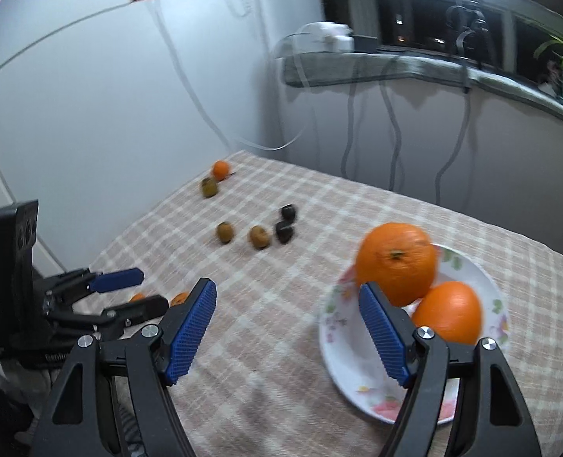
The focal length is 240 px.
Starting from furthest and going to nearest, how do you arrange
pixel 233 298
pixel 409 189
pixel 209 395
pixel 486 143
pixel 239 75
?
pixel 409 189 > pixel 239 75 > pixel 486 143 > pixel 233 298 > pixel 209 395

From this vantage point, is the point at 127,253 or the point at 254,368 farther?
the point at 127,253

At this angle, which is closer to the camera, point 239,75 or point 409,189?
point 239,75

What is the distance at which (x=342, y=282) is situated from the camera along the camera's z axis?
0.691 ft

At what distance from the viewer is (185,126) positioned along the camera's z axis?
0.423m

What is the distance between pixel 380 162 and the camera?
0.516m

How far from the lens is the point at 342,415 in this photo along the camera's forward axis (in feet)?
0.480

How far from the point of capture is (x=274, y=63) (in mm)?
503

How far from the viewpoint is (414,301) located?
0.163 metres

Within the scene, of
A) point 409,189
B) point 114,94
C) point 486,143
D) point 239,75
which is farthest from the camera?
point 409,189

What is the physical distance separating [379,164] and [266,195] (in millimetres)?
304

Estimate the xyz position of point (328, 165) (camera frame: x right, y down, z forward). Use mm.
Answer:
(125, -168, 621)

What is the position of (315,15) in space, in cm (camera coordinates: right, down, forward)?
(10.7, -68.4, 54.2)

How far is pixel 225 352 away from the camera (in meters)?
0.206

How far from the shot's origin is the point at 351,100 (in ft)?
1.507

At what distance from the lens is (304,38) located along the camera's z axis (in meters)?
0.489

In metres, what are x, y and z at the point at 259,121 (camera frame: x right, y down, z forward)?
(-0.056, -0.274, 0.574)

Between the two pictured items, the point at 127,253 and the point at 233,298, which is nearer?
the point at 233,298

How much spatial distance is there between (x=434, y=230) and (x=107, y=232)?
0.529m

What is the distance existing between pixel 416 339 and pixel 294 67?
0.579 meters

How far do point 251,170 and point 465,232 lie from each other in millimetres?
384

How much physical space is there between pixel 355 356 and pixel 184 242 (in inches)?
10.58

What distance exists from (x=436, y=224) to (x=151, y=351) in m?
0.335
